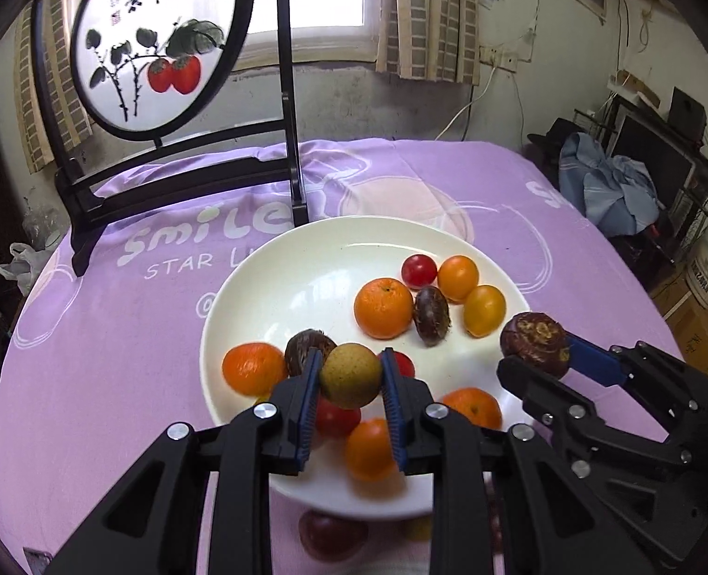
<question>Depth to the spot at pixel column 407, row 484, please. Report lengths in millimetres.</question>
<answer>142</answer>
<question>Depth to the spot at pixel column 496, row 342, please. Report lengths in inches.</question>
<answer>8.5</answer>
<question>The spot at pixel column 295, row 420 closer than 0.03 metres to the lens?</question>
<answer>no</answer>
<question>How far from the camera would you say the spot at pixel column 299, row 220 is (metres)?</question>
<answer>0.317</answer>
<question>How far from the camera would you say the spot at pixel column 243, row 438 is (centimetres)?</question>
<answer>6.4</answer>
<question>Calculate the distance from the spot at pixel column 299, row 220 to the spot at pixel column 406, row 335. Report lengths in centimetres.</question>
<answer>18.0</answer>
